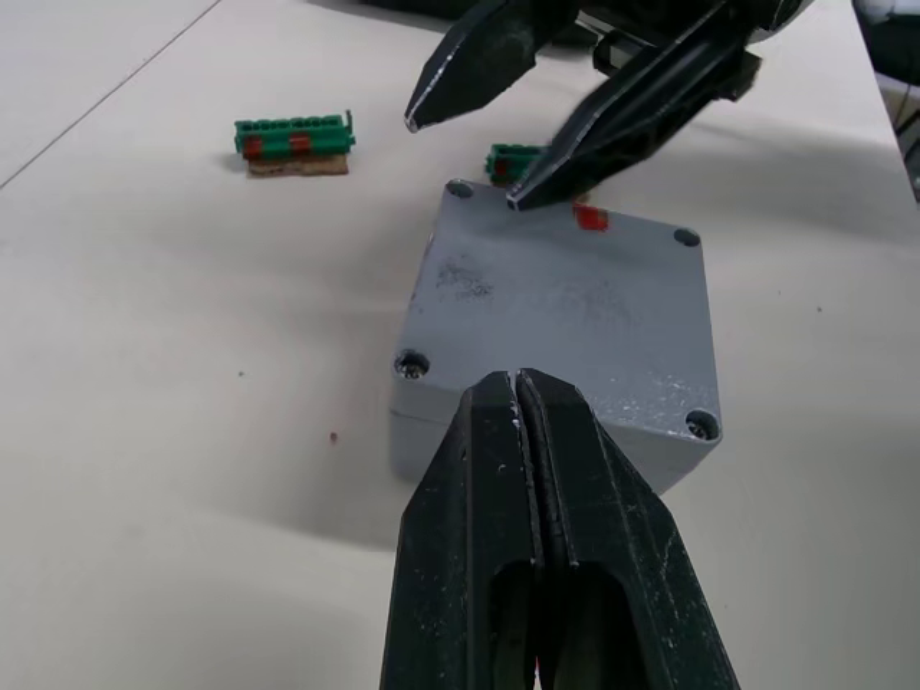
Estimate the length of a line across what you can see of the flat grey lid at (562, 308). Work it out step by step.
Physical size ~ 7.4 cm
Opposite edges: (411, 299), (709, 318)
Size in the image = sqrt((709 - 411)**2 + (318 - 299)**2) = 299 px
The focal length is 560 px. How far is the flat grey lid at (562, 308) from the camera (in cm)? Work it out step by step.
Depth = focal length * physical size / size in the image = 560 * 7.4 / 299 = 13.9 cm
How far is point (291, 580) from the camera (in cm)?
12.9
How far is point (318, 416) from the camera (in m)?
0.156
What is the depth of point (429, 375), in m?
0.121
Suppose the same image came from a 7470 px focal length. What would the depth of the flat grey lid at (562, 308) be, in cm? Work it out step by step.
Depth = focal length * physical size / size in the image = 7470 * 7.4 / 299 = 184.9 cm
